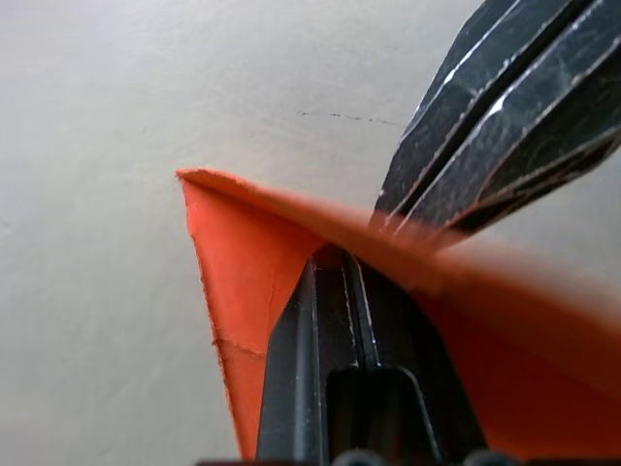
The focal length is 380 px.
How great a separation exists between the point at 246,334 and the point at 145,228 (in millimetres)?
49

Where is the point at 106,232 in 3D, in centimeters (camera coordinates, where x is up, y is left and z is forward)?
(0.0, 6.1, 11.3)

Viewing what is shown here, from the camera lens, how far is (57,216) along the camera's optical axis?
4.59 inches

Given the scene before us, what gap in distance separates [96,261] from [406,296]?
8.7cm

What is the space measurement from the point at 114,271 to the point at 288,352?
2.69 inches

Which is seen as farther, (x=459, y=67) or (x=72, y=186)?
(x=72, y=186)

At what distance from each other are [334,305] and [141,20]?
0.167 metres

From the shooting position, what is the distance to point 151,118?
0.455 feet

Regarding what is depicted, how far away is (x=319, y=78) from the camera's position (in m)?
0.147

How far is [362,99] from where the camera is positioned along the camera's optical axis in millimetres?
141

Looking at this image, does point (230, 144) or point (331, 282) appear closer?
point (331, 282)

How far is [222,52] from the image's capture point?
0.514 feet

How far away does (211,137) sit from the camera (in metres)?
0.133

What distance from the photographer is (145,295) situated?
102mm

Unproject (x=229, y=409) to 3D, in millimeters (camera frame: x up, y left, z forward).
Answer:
(-39, 18, 84)

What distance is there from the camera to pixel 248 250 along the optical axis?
0.103 m

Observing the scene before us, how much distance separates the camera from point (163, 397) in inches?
3.45

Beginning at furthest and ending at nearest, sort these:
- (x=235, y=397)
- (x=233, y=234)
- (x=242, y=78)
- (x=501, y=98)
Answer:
(x=242, y=78)
(x=233, y=234)
(x=235, y=397)
(x=501, y=98)

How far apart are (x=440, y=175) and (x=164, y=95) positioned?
12.0cm

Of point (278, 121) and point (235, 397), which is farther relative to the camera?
point (278, 121)

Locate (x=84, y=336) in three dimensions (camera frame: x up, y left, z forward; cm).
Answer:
(-2.6, 5.8, 9.6)

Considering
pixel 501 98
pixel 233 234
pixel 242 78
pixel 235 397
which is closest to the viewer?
pixel 501 98

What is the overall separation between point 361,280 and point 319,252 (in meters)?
0.015
